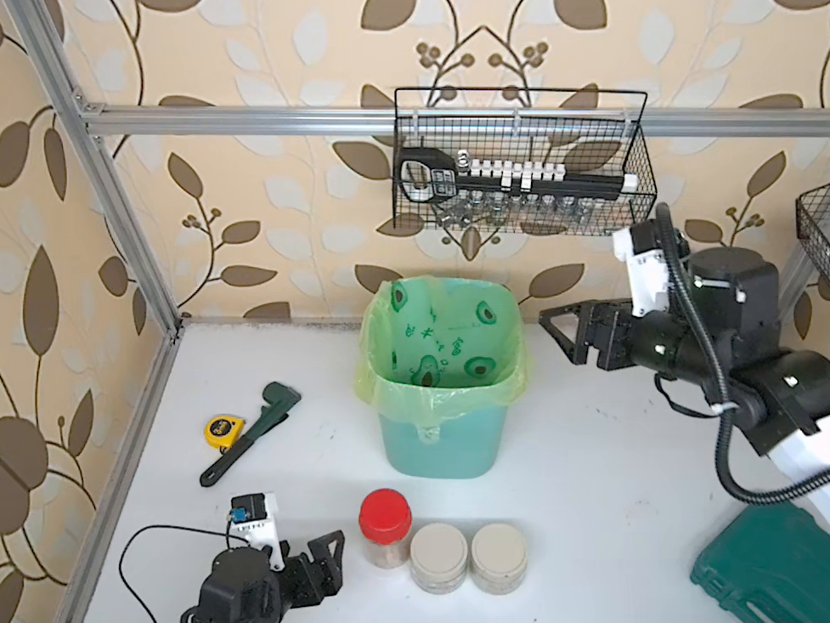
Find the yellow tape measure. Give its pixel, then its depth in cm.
(222, 431), 104.1 cm
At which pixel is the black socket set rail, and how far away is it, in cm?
(423, 173), 86.3 cm
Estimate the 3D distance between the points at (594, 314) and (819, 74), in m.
0.613
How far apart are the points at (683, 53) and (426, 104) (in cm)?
36.5
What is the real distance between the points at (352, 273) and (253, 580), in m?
0.693
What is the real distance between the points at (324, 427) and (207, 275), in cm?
38.8
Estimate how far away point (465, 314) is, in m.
0.955
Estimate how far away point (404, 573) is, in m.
0.909
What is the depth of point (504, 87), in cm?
90.6
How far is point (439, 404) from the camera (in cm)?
79.7
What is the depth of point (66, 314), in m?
0.924
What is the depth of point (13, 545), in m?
0.819
